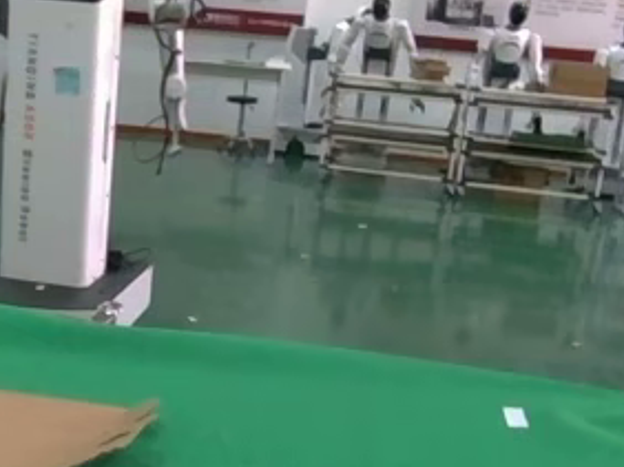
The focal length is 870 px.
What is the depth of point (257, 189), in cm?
557.7
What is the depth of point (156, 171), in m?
5.808
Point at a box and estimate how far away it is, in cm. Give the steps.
Pixel: (572, 78)
Endpoints: (548, 75), (608, 83)
Apparent span = √((608 - 548)² + (83 - 75)²) = 61 px
True span ≈ 38.0 cm
Distance = focal length · true span / apparent span = 870 · 38.0 / 61 = 542.0 cm
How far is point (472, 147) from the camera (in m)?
5.922
